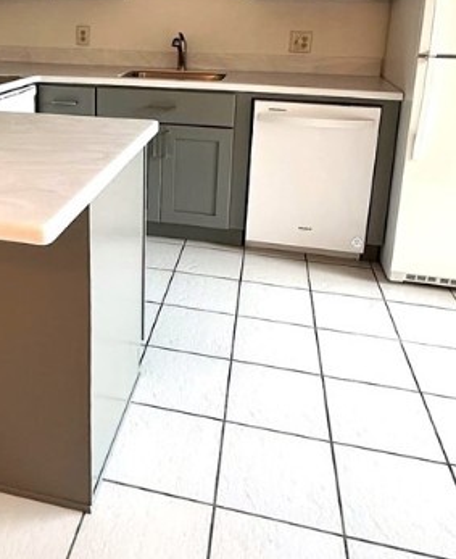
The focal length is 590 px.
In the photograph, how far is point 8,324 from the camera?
1346 millimetres

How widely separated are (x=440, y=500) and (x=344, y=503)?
0.25 metres

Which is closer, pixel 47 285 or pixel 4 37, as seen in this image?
pixel 47 285

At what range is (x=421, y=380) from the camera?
7.28 feet

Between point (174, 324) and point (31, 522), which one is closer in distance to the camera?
point (31, 522)

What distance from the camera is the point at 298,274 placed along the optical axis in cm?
295

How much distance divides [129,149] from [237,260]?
5.35 feet

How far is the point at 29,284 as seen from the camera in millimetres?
1303

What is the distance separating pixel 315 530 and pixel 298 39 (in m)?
2.58

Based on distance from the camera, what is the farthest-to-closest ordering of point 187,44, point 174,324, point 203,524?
point 187,44
point 174,324
point 203,524

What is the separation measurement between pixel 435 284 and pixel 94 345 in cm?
197

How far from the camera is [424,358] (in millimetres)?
2356

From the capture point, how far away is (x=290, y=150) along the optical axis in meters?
2.93

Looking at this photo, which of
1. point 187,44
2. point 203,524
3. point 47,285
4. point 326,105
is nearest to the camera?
point 47,285

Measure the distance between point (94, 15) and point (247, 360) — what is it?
2335 millimetres

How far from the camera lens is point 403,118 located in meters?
2.76

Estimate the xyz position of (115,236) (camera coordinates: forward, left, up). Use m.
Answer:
(1.52, 0.29, 0.12)

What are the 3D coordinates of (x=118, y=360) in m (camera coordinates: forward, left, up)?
(1.70, 0.31, -0.22)

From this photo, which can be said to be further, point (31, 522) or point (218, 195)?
point (218, 195)

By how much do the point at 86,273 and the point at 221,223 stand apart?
189cm

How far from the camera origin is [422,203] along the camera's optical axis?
2.74 metres

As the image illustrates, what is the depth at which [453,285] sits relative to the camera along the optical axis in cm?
292

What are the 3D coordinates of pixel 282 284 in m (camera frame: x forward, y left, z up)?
(2.83, -0.23, 0.00)
